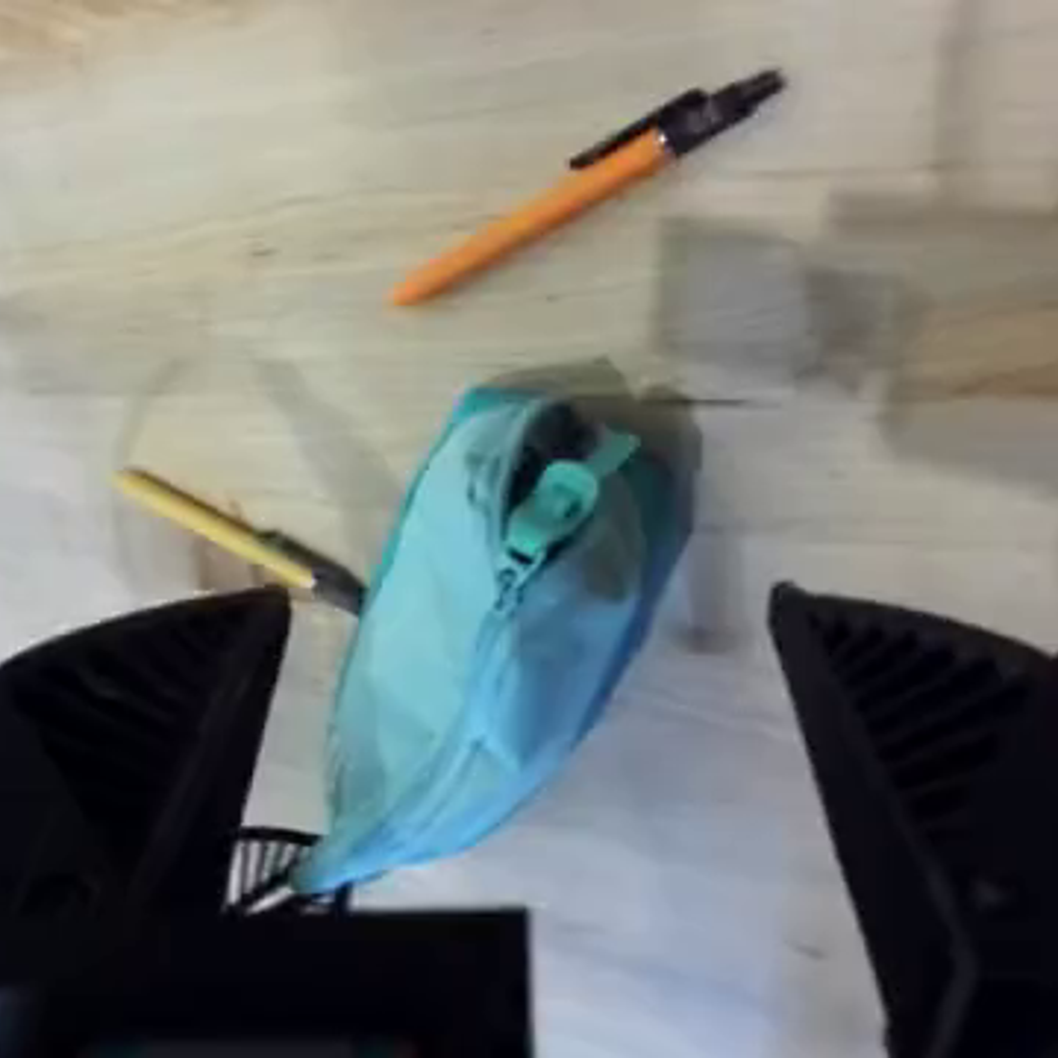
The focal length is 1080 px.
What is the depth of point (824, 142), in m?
0.28
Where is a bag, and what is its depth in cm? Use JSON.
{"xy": [501, 680], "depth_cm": 30.6}
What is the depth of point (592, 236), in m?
0.33
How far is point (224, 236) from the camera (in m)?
0.40
